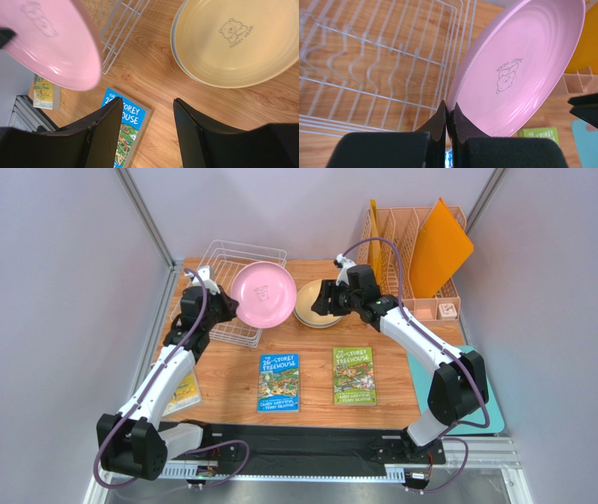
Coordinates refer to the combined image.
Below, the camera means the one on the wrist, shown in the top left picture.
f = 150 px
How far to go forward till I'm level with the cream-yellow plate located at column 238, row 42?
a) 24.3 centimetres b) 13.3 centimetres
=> b
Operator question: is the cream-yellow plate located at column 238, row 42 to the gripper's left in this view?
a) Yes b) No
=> b
